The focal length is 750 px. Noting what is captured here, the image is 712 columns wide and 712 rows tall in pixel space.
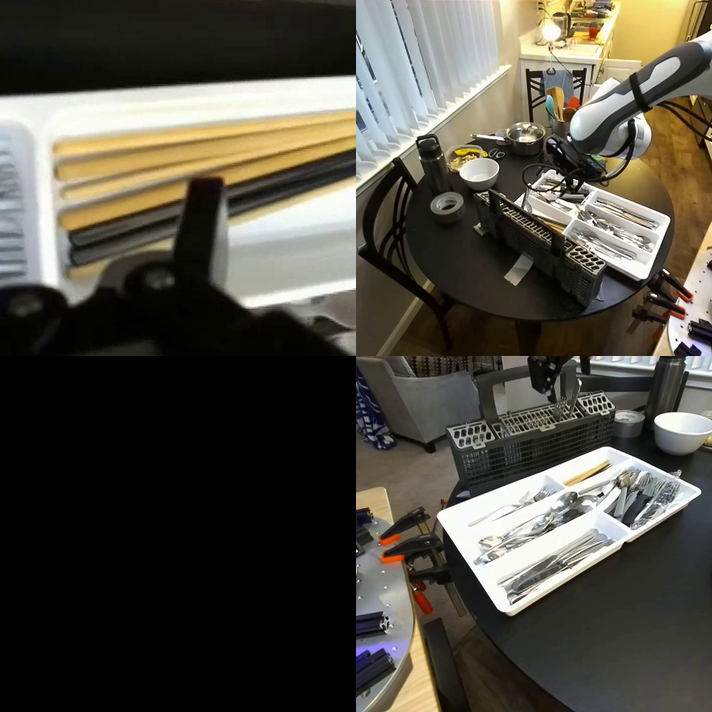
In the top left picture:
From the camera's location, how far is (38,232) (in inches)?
12.84

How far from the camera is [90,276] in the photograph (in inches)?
14.19

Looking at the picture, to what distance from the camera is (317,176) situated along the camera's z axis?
1.266 feet

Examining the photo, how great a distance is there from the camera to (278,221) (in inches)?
15.34

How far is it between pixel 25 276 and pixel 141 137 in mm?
79

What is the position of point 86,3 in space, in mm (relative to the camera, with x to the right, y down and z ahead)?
(-40, -79, 348)

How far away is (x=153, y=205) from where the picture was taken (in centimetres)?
36.2

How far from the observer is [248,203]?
37.7cm

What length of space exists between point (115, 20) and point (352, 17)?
0.125m

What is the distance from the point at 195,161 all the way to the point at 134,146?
3.1 centimetres

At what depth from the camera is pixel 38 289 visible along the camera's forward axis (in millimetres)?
117

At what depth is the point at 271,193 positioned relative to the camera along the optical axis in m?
0.380

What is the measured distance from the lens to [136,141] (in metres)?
0.356

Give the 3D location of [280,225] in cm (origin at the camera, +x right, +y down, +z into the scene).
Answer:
(5.4, 2.5, 39.1)

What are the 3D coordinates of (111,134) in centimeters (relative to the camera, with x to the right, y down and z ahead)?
(-3.0, -2.0, 35.5)

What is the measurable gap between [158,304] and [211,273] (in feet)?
0.074
